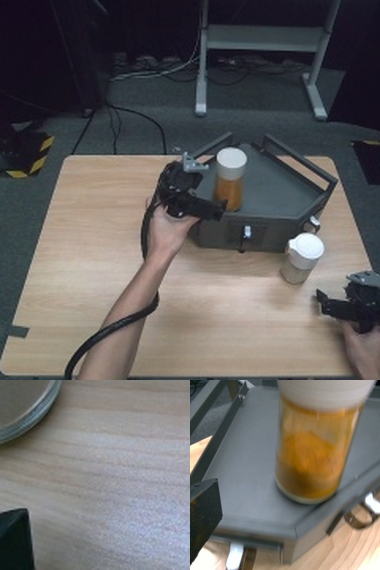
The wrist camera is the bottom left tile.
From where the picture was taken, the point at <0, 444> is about 171mm away.
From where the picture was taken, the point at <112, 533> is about 138mm away.
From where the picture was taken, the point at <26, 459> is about 164mm away.
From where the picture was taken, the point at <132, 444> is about 158mm away.
